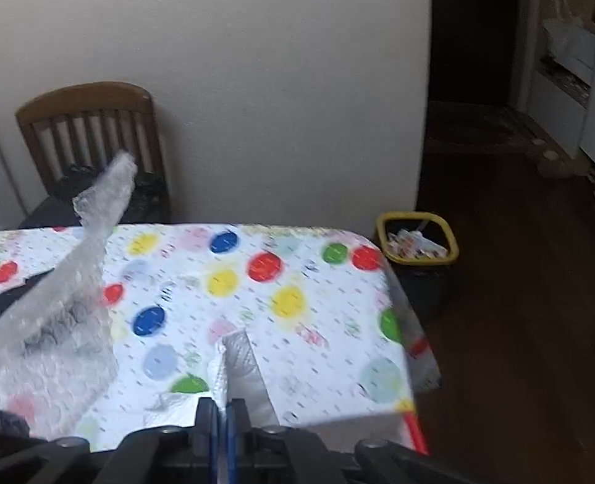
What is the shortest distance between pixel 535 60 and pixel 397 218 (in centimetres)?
185.6

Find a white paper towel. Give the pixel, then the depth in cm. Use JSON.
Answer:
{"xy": [238, 374], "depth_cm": 14.0}

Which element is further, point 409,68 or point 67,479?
point 409,68

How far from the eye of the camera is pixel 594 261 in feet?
5.351

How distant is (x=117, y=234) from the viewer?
599 millimetres

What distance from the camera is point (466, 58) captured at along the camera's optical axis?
99.15 inches

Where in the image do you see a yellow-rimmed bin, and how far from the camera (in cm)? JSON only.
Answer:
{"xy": [417, 251], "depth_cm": 127.9}

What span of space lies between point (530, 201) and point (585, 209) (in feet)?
1.035

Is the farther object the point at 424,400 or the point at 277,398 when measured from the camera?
the point at 424,400

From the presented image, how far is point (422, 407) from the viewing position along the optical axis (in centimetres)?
116.3

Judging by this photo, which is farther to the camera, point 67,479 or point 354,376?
point 354,376

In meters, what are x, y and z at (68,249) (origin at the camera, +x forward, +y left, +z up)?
(0.579, 0.312, -0.005)

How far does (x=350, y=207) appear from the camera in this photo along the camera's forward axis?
4.552ft

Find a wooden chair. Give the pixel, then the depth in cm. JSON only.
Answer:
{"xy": [96, 140], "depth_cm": 118.4}

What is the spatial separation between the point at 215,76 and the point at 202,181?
321 mm

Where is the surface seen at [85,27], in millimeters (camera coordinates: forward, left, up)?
(999, 510, 568)

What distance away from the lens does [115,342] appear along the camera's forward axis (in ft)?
1.485

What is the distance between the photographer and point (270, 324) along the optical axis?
1.546ft

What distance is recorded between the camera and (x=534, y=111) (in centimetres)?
249.4

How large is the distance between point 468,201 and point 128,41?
4.931 ft
